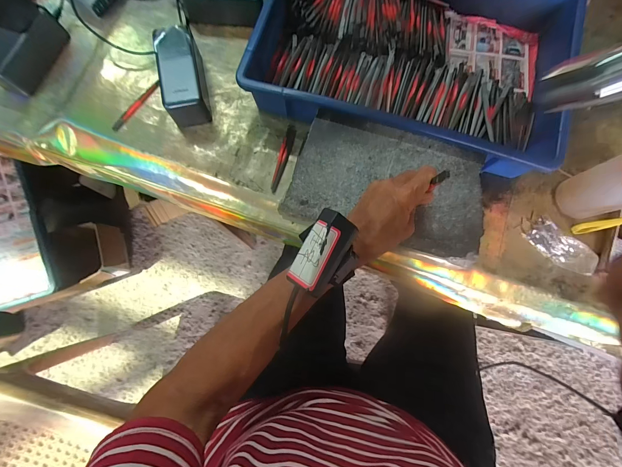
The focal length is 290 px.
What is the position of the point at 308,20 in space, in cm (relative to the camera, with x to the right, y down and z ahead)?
(-0.3, -31.4, 42.9)

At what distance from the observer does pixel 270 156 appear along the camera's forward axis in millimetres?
433

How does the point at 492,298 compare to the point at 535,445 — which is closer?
the point at 492,298

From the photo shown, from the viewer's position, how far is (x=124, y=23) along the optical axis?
1.535 feet

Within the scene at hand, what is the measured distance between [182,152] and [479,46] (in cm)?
49.3

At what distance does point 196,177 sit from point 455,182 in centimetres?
35.6

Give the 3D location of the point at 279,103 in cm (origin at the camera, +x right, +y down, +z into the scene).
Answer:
(-4.2, -17.7, 39.7)

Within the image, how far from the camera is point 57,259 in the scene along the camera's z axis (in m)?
0.742

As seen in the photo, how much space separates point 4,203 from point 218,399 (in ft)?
2.920

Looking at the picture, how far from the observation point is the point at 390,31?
1.412ft

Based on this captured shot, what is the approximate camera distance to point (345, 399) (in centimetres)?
32.4

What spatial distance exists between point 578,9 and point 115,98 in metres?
0.672

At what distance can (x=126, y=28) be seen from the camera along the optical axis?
1.525ft

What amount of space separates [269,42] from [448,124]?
0.918ft

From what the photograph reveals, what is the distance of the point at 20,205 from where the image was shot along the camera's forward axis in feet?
2.514

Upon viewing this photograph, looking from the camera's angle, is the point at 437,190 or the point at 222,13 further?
the point at 222,13

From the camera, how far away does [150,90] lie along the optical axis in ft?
1.461

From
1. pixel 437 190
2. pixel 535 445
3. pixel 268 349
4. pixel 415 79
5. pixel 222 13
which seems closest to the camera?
pixel 268 349

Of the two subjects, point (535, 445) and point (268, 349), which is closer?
point (268, 349)

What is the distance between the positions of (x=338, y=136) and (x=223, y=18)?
0.290m

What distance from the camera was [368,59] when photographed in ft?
1.400

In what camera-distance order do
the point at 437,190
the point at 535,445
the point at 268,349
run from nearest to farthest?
the point at 268,349 → the point at 437,190 → the point at 535,445

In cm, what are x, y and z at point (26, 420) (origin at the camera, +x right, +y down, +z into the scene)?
(-45.6, 30.1, 46.9)
